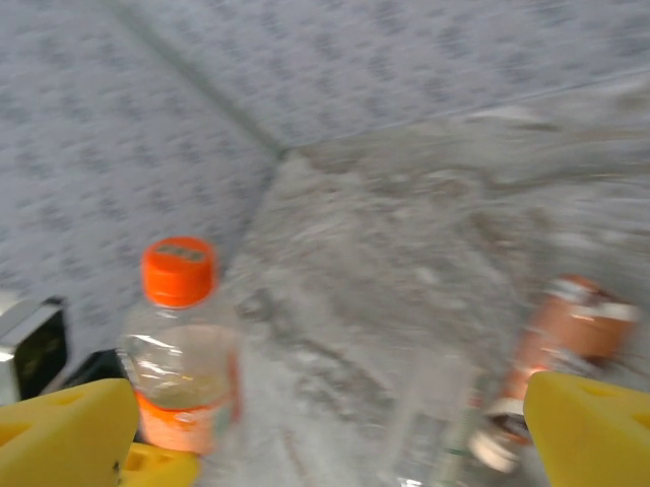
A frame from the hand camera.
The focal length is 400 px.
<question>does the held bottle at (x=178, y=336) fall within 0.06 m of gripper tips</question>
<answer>no</answer>
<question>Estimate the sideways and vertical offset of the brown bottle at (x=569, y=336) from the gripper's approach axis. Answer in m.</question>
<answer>right 0.178 m; down 0.113 m</answer>
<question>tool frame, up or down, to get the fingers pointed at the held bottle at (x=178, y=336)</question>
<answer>down</answer>
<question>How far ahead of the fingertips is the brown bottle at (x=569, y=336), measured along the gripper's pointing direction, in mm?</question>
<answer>approximately 162 mm</answer>
